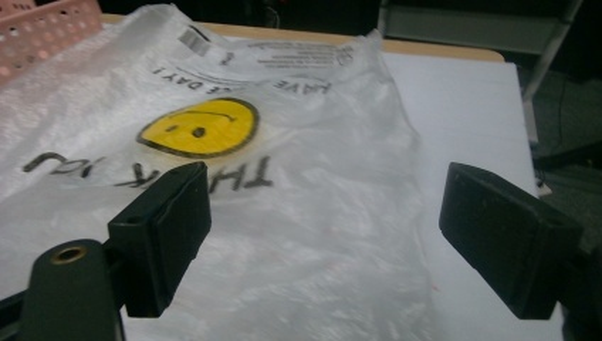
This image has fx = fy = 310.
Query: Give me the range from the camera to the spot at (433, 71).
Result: Roughly 13.7 inches
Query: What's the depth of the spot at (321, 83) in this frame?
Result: Roughly 12.4 inches
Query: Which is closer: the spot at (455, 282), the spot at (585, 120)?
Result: The spot at (455, 282)
